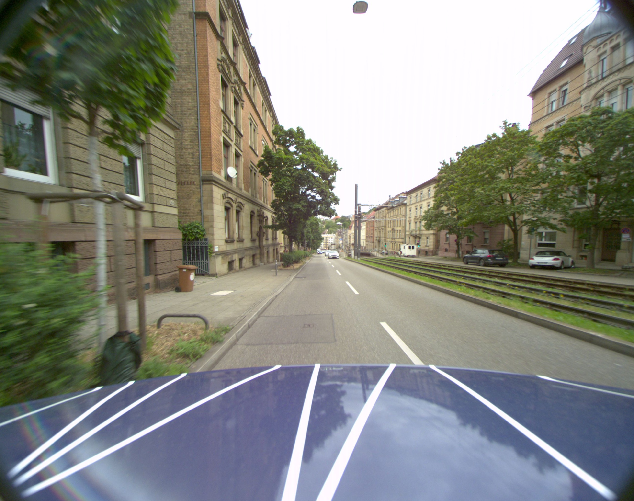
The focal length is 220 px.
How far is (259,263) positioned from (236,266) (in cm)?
529

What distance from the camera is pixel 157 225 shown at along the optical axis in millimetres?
7254

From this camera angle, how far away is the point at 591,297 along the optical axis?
6.90 meters

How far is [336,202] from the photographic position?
16.6 metres

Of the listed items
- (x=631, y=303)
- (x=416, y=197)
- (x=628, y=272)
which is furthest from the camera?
(x=416, y=197)

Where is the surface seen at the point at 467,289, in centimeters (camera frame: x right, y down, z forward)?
(555, 136, 825)

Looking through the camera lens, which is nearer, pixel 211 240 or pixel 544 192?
pixel 211 240

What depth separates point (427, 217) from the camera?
1204 inches

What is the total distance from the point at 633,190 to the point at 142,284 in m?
23.4

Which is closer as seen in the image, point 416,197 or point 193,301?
point 193,301

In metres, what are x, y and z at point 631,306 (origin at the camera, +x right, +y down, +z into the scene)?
(8.27, 1.40, 5.87)

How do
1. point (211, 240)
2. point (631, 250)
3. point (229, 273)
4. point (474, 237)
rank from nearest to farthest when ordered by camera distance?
point (211, 240), point (229, 273), point (631, 250), point (474, 237)

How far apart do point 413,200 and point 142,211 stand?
59190 millimetres

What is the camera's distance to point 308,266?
22.3 metres

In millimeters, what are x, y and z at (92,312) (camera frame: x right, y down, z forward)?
(-1771, 463, 1748)

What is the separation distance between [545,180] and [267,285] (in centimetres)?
2673

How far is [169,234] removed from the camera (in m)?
7.74

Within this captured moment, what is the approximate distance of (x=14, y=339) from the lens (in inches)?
49.7

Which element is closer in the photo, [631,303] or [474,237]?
[631,303]

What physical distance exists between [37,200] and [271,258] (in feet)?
64.4

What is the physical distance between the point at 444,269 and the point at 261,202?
51.8 feet

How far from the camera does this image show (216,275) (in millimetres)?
11152

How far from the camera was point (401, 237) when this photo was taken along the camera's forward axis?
64.6 meters
